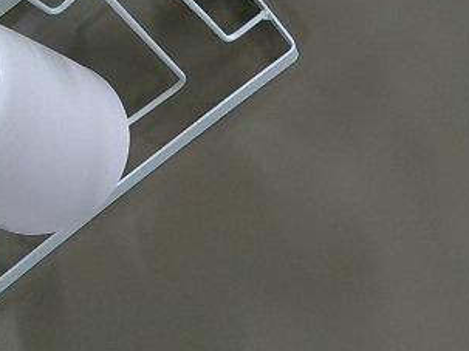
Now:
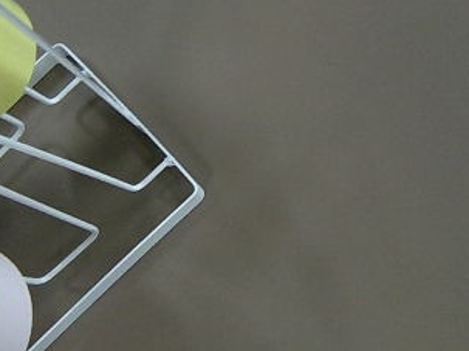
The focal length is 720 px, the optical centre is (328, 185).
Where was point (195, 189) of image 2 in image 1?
[291, 47]
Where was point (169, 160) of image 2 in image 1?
[266, 13]
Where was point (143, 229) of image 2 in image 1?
[230, 84]
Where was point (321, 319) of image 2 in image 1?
[412, 196]
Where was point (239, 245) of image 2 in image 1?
[331, 111]
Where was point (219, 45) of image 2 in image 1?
out of view
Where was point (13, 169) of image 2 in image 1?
[95, 7]
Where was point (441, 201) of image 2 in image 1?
out of view
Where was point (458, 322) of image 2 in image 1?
out of view
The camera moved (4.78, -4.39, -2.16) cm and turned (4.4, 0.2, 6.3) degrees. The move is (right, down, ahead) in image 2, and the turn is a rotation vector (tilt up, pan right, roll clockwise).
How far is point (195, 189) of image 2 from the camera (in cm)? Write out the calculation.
Match in image 1: (291, 47)
Lens distortion: small
Corrected for the turn = (291, 47) rotated by (-4.4, -0.2, -6.3) degrees = (277, 108)
Parallax in x = 277 - 195 = 82 px
Pixels from centre = 277 - 328 = -51 px
Depth = (focal length * move right - pixels from centre * move ahead) / parallax = (720 * 4.78 - (-51) * (-2.16)) / 82 = (3441.6 - 110.16) / 82 = 3331.44 / 82 = 40.6 cm
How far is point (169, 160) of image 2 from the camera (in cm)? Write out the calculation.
Match in image 1: (266, 13)
Lens distortion: small
Corrected for the turn = (266, 13) rotated by (-4.4, -0.2, -6.3) degrees = (249, 78)
Parallax in y = 78 - 160 = -82 px
Pixels from centre = 78 - 185 = -107 px
Depth = (focal length * move down - pixels from centre * move ahead) / parallax = (720 * (-4.39) - (-107) * (-2.16)) / (-82) = (-3160.8 - 231.12) / (-82) = -3391.92 / (-82) = 41.4 cm
